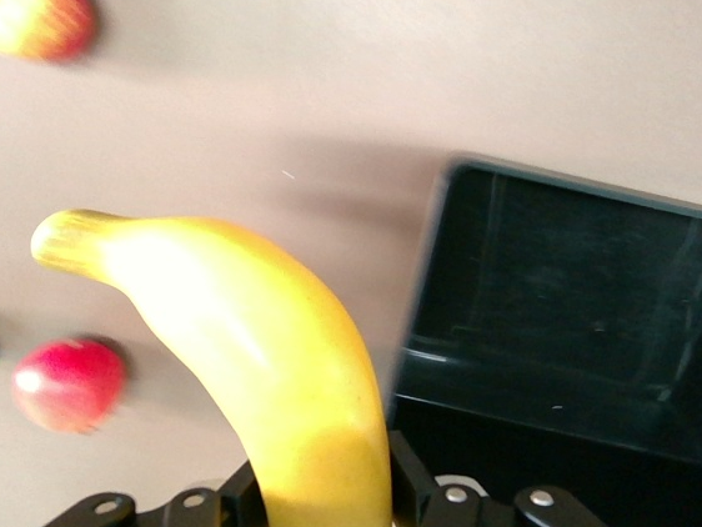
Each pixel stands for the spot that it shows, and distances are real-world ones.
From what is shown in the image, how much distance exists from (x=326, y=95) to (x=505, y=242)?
173mm

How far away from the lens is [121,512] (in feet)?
0.367

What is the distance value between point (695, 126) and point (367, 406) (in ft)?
1.098

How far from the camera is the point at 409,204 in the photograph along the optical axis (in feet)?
1.214

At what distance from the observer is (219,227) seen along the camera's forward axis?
0.418ft

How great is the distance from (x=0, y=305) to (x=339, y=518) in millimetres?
466

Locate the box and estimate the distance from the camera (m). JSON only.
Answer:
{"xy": [566, 379], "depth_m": 0.405}

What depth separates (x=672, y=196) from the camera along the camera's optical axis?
34.1cm

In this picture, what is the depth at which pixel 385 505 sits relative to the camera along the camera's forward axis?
0.407 feet

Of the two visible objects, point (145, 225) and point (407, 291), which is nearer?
point (145, 225)

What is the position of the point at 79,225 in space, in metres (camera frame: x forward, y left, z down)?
(0.132, 0.073, -0.010)

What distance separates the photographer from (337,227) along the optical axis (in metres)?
0.385

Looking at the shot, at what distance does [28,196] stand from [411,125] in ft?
1.052

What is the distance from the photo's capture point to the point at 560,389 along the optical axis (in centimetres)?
40.9

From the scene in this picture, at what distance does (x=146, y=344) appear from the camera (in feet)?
1.480

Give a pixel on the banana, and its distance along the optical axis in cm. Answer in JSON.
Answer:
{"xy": [266, 379], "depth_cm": 11.1}

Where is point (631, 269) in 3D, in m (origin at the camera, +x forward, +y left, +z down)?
(0.362, -0.216, 0.004)

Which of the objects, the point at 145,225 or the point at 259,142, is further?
the point at 259,142

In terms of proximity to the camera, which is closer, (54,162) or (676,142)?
(676,142)
